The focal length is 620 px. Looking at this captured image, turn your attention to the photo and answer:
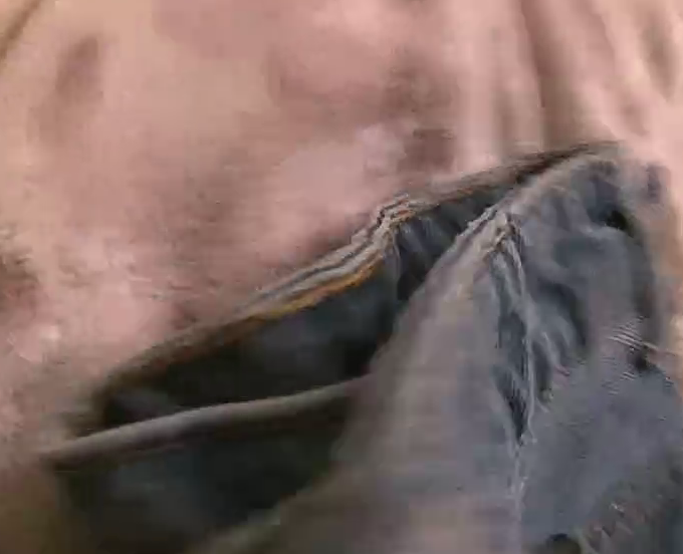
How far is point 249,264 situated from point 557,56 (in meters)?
0.144

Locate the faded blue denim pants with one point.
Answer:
(489, 430)

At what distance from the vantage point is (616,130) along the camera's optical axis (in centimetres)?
21.5

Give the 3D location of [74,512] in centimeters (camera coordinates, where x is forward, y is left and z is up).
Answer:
(9.0, 4.6, -3.7)

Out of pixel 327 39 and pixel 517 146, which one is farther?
pixel 517 146

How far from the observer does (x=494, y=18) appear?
17.7cm

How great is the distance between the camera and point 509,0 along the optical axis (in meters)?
0.187

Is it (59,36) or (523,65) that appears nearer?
(59,36)

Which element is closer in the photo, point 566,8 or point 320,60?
point 320,60

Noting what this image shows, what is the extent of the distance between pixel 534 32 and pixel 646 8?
4.55 inches

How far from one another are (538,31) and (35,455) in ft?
0.643

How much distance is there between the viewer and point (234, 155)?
0.119 meters

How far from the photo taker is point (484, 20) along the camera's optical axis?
17.3 centimetres

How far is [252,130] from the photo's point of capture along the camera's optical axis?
120 mm

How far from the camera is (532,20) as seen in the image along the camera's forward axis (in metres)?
0.196

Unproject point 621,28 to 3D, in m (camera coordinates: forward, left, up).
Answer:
(0.235, -0.117, 0.114)

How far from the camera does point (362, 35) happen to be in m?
0.141
